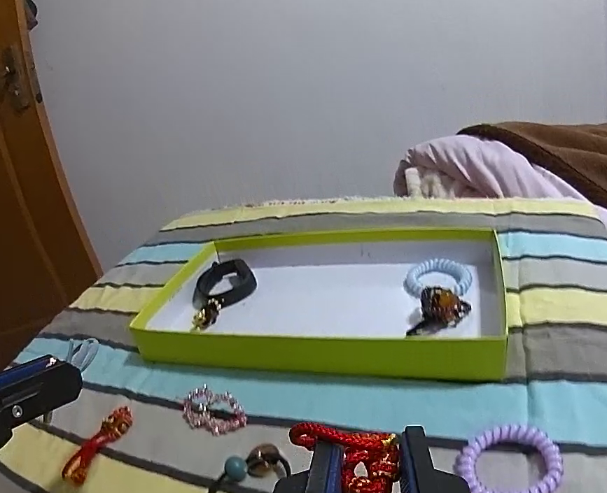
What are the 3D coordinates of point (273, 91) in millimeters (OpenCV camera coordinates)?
(-107, -504, 1329)

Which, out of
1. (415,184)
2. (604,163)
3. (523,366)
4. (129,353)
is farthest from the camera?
(415,184)

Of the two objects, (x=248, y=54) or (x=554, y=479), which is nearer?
(x=554, y=479)

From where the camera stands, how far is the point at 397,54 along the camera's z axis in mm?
1323

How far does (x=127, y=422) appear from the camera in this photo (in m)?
0.267

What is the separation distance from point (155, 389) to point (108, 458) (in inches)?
2.64

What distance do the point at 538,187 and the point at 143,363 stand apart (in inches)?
21.37

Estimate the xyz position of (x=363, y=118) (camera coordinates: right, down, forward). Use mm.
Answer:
(186, -436, 1402)

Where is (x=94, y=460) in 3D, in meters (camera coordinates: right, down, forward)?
(-0.148, 0.135, 0.242)

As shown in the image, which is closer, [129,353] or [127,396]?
[127,396]

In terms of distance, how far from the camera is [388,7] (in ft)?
4.119

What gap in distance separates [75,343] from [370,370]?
0.992 ft

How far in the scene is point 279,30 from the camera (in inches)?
49.32

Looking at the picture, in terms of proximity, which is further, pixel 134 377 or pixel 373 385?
pixel 134 377

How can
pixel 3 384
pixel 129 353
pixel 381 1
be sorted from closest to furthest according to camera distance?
1. pixel 3 384
2. pixel 129 353
3. pixel 381 1

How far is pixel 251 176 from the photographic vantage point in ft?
4.698

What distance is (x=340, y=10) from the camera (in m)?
1.246

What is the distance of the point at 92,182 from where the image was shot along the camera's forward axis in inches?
53.33

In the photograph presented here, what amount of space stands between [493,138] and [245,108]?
2.813 ft

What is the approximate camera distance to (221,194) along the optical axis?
1441 mm

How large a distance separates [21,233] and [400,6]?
133.3cm

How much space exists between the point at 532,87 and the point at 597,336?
1515 millimetres

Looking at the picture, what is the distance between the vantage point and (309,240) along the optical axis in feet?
1.336
